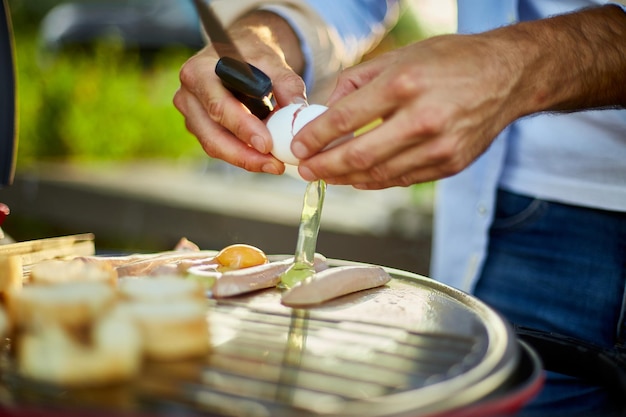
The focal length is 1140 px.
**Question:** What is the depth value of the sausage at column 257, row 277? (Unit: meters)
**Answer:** Roughly 0.827 m

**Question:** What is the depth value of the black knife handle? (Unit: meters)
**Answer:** Roughly 0.853 m

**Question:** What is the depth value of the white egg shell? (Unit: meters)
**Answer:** Roughly 0.830 m

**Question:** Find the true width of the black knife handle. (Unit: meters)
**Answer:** Roughly 0.027 m

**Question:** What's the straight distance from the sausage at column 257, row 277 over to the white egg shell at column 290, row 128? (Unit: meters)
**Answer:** Roughly 0.111 m

